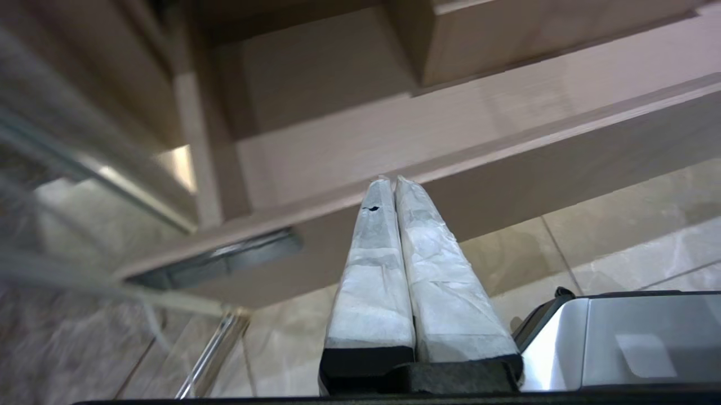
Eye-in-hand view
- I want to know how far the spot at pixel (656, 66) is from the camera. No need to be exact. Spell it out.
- Fifty centimetres
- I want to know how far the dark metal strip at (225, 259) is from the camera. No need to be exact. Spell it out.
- Twenty-two centimetres
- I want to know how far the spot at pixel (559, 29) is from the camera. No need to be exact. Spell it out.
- Forty-six centimetres
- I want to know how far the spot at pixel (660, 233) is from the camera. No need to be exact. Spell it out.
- Sixty-eight centimetres
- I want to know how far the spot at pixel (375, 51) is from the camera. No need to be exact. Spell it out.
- Fifty centimetres
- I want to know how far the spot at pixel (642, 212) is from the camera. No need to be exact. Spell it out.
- Sixty-nine centimetres
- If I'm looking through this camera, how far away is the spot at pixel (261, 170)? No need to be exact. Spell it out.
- Forty-four centimetres
